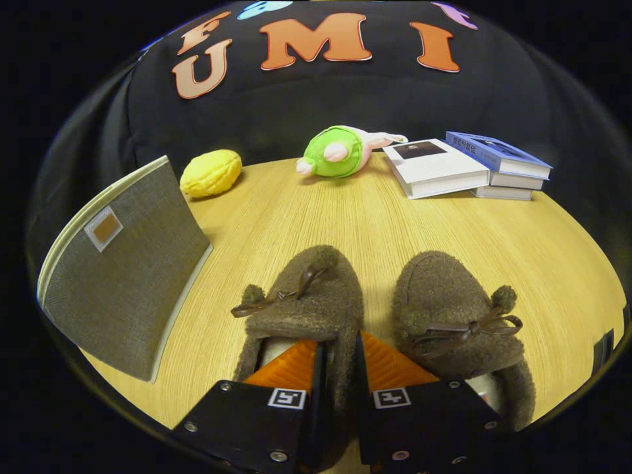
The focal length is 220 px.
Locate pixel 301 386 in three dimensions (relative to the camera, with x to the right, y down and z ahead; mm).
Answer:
(-9, 76, 74)

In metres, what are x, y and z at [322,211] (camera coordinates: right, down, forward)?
(0.010, -0.047, 0.350)

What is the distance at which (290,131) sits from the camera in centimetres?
64.5

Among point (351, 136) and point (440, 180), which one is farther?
point (351, 136)

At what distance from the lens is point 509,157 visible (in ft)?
0.811

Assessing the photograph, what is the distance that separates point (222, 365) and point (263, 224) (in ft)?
0.832

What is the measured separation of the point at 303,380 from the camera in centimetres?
8.0

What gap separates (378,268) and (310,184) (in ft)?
0.910

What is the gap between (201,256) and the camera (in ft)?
0.976

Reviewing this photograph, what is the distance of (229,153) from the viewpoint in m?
0.491

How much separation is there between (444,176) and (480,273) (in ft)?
0.641

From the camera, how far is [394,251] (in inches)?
9.90

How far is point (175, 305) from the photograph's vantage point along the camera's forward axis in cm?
22.4

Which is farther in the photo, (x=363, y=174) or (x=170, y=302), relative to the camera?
(x=363, y=174)

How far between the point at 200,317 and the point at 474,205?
1.470ft

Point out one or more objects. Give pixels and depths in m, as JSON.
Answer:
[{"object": "green plush toy", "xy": [339, 153], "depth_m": 0.348}, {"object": "yellow toy", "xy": [210, 172], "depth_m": 0.445}, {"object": "table", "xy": [341, 211], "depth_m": 0.340}]

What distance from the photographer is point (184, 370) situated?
5.99 inches

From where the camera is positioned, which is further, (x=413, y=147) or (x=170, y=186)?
(x=413, y=147)
